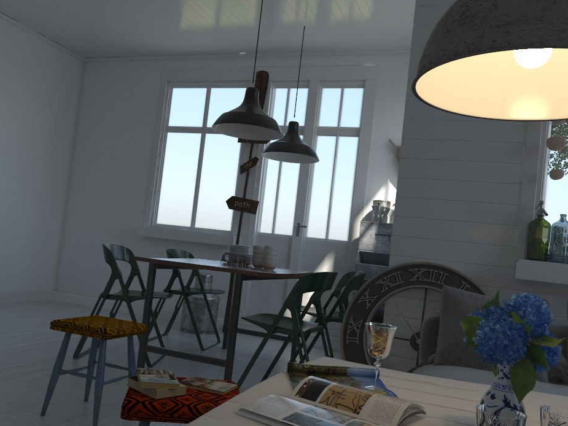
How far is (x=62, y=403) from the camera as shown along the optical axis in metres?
3.37

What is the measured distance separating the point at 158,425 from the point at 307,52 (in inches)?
204

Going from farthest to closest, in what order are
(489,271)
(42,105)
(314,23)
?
(42,105) > (314,23) > (489,271)

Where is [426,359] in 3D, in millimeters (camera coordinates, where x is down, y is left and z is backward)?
(919, -894, -3410)

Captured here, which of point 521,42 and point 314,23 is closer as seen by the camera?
point 521,42

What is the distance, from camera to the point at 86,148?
8.11 m

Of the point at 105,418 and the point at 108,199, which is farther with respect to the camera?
the point at 108,199

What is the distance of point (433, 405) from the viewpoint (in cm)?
158

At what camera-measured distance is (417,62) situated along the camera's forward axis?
4.19 m

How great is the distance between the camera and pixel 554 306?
12.2 ft

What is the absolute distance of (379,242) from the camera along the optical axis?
5851 millimetres

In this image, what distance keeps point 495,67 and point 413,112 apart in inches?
98.7

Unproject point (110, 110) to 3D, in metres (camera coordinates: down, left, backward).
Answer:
(-1.51, 2.56, -8.03)

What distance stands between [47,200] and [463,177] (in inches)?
238

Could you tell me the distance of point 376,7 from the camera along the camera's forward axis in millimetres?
5603

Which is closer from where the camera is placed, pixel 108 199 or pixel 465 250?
pixel 465 250

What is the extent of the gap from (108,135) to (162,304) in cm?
343

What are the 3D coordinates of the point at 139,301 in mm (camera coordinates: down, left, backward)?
(1228, 2010, -7535)

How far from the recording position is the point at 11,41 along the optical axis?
7027mm

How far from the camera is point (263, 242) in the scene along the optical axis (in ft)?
23.1

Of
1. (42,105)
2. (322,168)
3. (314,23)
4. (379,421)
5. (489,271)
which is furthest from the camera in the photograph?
(42,105)

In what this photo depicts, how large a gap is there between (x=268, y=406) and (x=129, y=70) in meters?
7.52

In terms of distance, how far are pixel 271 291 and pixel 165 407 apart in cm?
518
